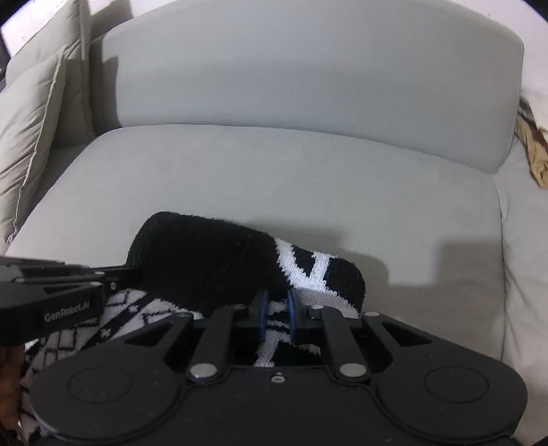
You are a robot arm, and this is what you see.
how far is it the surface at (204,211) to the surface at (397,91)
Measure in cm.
31.7 cm
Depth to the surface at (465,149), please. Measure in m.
0.303 m
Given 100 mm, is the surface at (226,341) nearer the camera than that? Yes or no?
yes
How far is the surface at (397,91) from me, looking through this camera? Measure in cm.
29.8 cm
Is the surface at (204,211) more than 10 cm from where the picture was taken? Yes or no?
yes
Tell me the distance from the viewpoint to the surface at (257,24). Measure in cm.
29.2 cm
